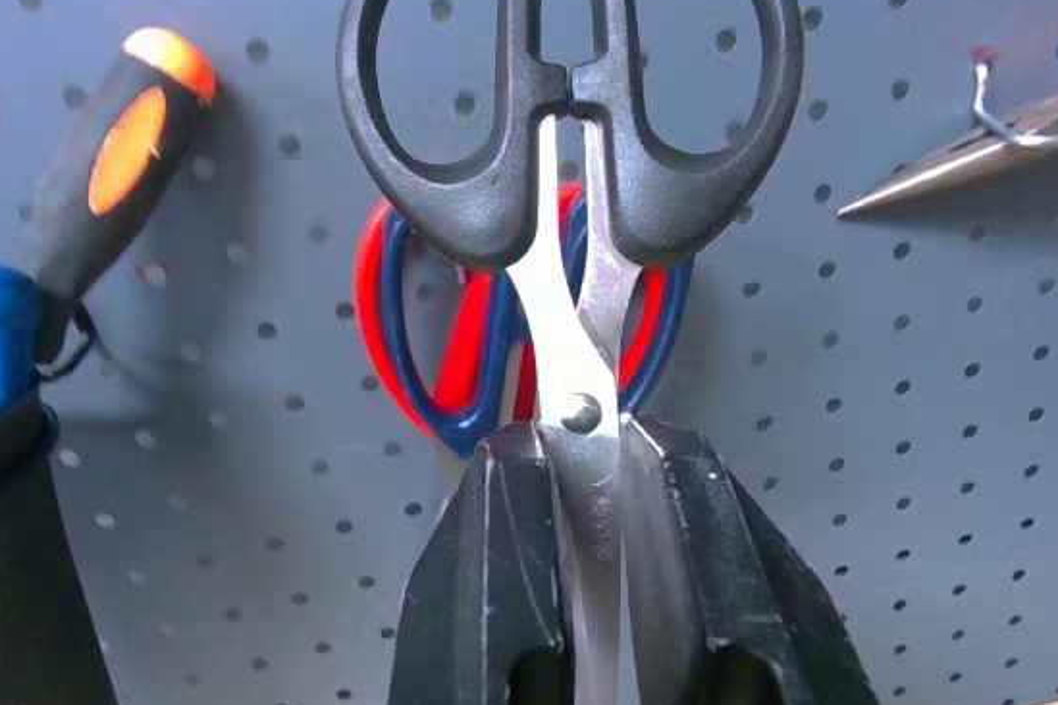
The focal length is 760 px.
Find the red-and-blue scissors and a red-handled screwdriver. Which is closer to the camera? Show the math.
Red-and-blue scissors: at (457, 415), depth: about 22.0 cm
Red-handled screwdriver: at (110, 172), depth: about 17.7 cm
Compare the depths: 17.7 < 22.0
Closer to the camera: red-handled screwdriver
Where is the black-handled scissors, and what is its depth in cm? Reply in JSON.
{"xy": [663, 201], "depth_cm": 9.8}
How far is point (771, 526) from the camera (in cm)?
7.6
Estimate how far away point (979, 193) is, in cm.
22.3
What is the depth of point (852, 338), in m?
0.241
